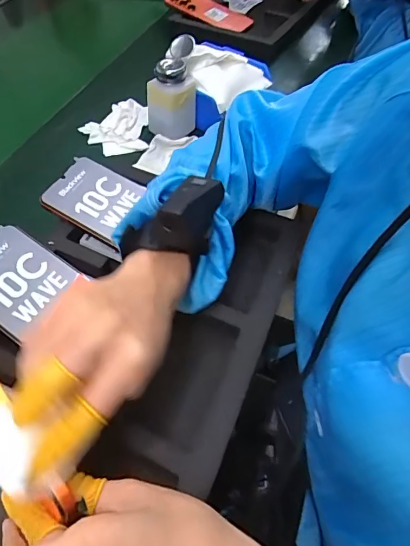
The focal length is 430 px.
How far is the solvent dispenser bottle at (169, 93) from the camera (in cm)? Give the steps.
Opposite edges: (178, 36), (178, 139)
Actual size ≈ 14.1 cm
Apparent size = 139 − 36 = 103 px
Distance from the camera = focal length × actual size ÷ apparent size = 430 × 14.1 ÷ 103 = 58.9 cm
